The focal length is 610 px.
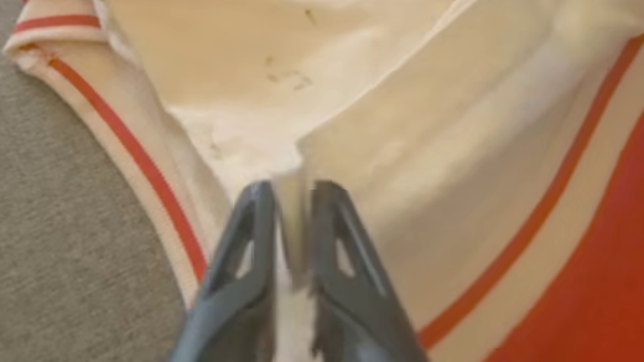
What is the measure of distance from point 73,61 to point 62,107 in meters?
0.01

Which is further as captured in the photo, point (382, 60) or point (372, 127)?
point (382, 60)

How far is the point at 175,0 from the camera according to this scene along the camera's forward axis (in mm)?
148

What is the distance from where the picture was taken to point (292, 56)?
0.480 ft

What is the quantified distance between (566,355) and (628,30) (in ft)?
0.26

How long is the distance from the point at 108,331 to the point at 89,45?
0.08 m

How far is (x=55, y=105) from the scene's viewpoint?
155 millimetres

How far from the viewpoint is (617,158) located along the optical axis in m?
0.15

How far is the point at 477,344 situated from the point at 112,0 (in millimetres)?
116

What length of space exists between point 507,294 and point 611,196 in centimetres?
4.0

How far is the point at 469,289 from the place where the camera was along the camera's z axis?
0.13m

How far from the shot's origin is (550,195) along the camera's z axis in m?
0.15

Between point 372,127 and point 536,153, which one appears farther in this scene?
point 536,153

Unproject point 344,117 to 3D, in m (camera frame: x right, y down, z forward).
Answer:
(0.005, -0.013, 0.123)

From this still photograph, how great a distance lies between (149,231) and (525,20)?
10.1 cm

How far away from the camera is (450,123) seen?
13.1cm

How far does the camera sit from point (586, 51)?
14.5 cm

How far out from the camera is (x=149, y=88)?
15.1 centimetres

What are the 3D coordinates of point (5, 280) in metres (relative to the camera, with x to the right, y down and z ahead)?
(-0.071, 0.022, 0.133)

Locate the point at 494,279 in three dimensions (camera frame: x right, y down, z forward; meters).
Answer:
(0.037, 0.021, 0.134)
